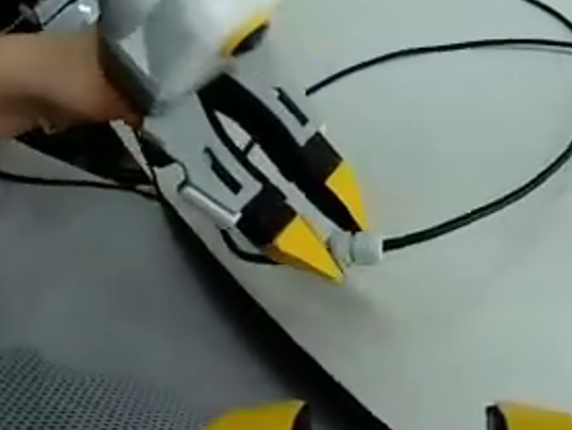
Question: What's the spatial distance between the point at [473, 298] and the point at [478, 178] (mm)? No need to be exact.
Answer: 99 mm

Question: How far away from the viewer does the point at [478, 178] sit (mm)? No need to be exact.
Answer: 306 mm

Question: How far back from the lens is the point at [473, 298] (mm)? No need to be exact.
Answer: 257 mm

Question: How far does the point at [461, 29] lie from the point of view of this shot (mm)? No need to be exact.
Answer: 423 mm

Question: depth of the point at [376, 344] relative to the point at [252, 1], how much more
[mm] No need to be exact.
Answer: 125 mm

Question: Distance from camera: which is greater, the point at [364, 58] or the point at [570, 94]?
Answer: the point at [364, 58]

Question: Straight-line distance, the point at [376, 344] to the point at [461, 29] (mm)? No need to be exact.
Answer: 353 mm

